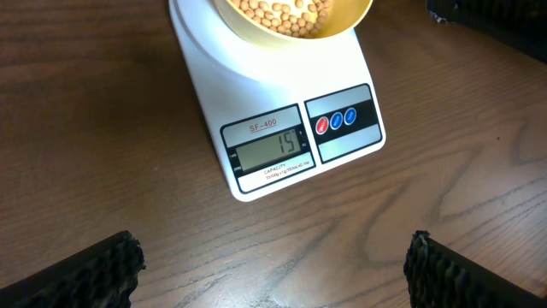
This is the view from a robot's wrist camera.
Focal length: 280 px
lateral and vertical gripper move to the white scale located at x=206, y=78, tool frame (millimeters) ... 52 left / 32 up
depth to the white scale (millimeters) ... 208
